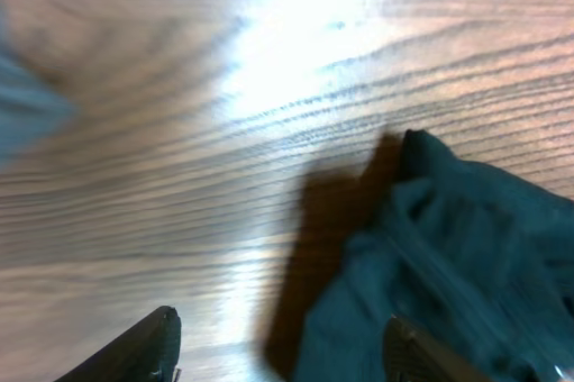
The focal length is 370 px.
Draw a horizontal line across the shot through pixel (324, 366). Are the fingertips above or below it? above
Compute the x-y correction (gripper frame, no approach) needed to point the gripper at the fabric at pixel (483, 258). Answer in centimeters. right 9.8 centimeters, down 3.3 centimeters
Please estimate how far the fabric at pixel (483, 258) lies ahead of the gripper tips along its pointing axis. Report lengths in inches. 3.0 inches
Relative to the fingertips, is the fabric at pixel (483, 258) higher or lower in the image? higher
